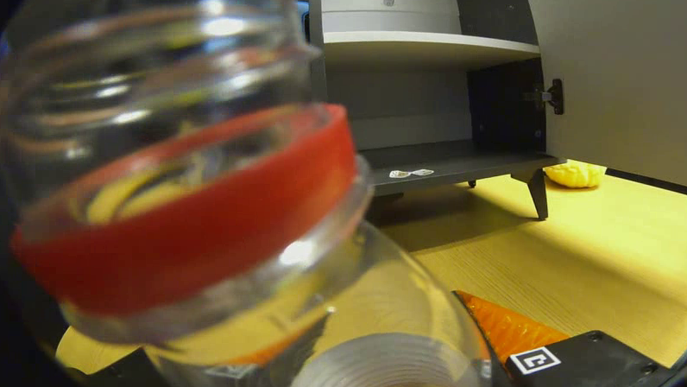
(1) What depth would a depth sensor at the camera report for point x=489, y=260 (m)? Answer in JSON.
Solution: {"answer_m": 0.335}
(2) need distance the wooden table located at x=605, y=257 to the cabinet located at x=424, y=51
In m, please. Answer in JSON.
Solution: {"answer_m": 0.441}
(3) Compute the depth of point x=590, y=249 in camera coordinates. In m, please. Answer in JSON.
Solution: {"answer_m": 0.280}
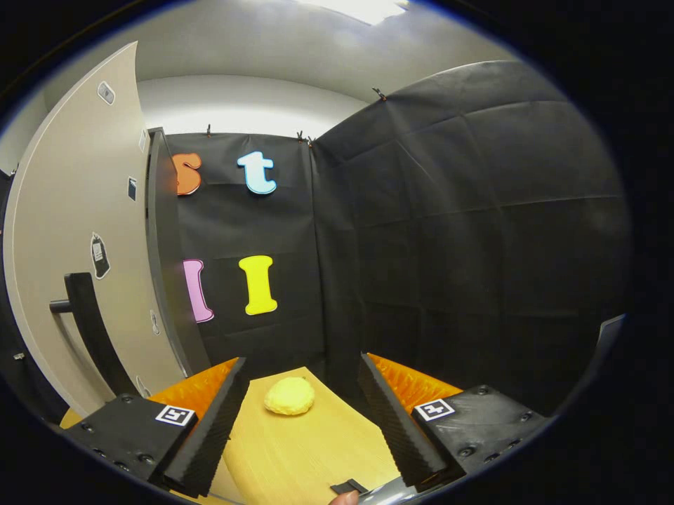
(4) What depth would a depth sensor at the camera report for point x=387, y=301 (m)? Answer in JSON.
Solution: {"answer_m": 0.786}
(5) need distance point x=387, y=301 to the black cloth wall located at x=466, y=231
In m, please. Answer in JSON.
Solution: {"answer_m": 0.396}
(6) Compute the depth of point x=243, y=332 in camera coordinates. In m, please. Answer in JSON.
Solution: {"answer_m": 0.863}
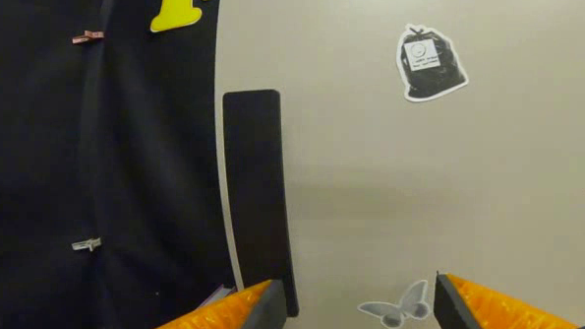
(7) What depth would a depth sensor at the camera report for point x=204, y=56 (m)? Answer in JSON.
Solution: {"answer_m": 0.741}
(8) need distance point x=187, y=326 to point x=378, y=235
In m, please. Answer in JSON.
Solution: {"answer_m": 0.125}
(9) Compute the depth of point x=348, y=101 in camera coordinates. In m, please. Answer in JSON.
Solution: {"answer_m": 0.181}
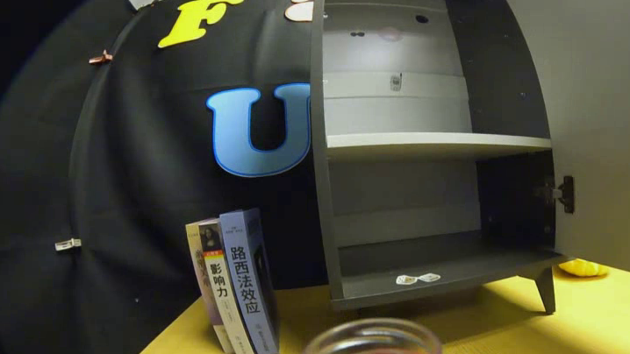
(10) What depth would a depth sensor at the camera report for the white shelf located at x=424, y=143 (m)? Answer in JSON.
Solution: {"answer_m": 0.313}
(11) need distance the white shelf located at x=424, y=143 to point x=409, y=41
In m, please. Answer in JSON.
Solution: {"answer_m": 0.497}
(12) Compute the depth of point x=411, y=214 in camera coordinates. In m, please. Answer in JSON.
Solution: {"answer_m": 0.558}
